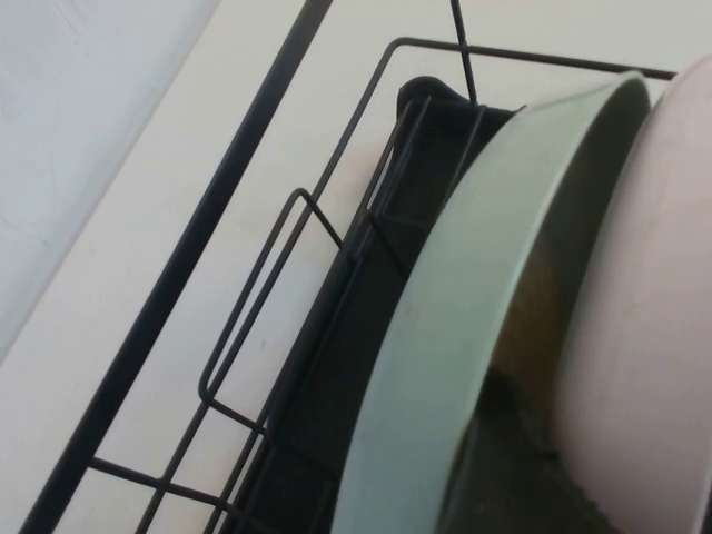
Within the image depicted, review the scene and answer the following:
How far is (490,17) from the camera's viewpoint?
14.97 inches

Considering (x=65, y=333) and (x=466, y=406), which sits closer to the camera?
(x=466, y=406)

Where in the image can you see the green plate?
[478,302]

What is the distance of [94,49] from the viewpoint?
0.407 metres

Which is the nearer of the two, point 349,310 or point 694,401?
point 694,401

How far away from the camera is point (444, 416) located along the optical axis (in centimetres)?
9.3

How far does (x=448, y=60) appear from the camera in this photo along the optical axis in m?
0.380

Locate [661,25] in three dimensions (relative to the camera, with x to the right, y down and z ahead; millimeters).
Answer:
(156, -125, 339)

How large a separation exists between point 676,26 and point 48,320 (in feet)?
1.234

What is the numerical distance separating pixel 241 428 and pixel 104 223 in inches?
6.70

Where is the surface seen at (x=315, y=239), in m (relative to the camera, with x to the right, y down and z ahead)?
(-0.018, -0.020, 0.363)

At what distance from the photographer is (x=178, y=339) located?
36.9 centimetres

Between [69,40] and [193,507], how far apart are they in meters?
0.270

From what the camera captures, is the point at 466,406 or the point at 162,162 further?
the point at 162,162

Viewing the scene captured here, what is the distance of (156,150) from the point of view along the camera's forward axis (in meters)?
0.430

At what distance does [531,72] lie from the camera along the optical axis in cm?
35.7

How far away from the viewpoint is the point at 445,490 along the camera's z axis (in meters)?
0.089

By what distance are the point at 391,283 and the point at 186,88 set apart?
221 mm
